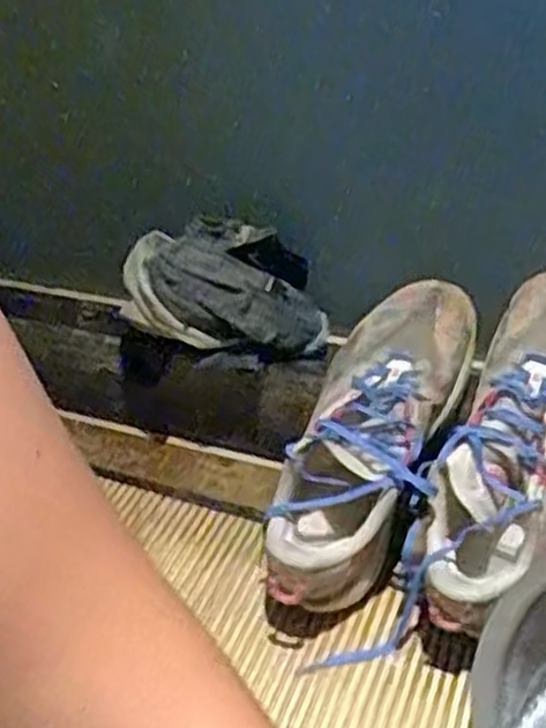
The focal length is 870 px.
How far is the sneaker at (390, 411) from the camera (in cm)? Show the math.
Edge pixels: (438, 280), (291, 606)
Actual size across the line of sight ≈ 27.4 cm
Size in pixels = √((438 − 291)² + (606 − 280)²) = 358 px
Distance = focal length × actual size / size in pixels = 870 × 27.4 / 358 = 66.6 cm
